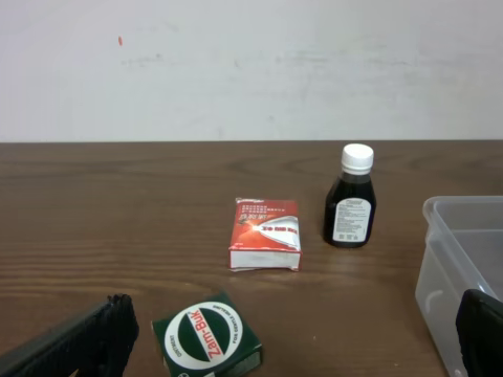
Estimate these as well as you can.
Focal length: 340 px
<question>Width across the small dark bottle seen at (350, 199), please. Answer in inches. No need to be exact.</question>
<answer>2</answer>
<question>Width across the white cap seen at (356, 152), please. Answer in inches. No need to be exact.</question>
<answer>1</answer>
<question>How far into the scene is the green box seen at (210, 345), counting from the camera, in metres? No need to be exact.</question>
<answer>0.24</answer>
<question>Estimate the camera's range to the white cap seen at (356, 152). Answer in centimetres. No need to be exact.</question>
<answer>33</answer>
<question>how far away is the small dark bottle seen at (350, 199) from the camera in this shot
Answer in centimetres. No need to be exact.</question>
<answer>34</answer>
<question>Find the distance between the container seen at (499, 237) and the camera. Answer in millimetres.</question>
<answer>286</answer>
